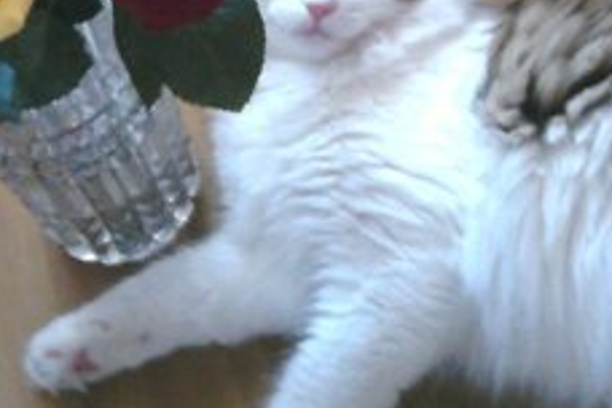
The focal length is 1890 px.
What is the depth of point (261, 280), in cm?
89.5
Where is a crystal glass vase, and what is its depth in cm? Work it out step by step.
Location: (100, 162)
Edge pixels: (81, 25), (146, 256)
Span in pixels = √((146 - 81)² + (256 - 25)²) = 240 px
Physical span ≈ 10.8 cm
Depth = focal length × physical span / span in pixels = 1890 × 10.8 / 240 = 85.0 cm
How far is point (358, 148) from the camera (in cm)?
85.9
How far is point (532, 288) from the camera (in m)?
0.840
